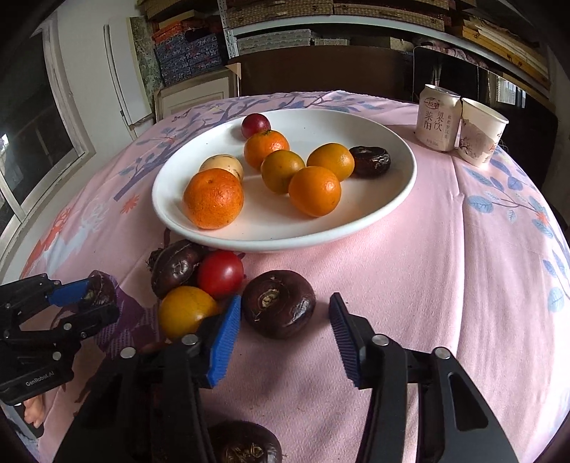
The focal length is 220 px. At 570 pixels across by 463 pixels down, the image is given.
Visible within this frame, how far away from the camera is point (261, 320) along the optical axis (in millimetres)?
108

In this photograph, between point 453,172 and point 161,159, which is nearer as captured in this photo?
point 453,172

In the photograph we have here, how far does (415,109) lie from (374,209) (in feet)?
1.243

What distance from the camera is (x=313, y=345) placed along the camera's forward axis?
0.367ft

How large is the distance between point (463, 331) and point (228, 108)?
0.546 metres

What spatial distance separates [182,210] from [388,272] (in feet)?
0.541

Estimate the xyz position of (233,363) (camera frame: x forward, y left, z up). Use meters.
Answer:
(0.110, 0.031, -0.069)

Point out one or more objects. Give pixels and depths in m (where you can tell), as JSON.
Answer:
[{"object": "white plate", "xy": [388, 199]}, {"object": "tabletop", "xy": [445, 285], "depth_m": 0.118}]

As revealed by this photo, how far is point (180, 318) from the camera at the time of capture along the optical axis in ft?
0.320

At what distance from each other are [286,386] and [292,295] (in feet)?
0.168

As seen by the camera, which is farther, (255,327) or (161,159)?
(161,159)

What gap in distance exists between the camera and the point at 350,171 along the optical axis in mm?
172

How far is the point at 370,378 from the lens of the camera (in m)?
0.062

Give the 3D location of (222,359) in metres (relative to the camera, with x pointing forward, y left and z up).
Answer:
(0.076, 0.026, -0.047)

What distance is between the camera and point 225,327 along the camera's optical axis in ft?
0.290

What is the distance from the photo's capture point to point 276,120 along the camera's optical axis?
274mm

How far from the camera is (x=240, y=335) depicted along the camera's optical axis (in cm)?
12.0

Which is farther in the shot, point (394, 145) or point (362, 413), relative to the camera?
point (394, 145)
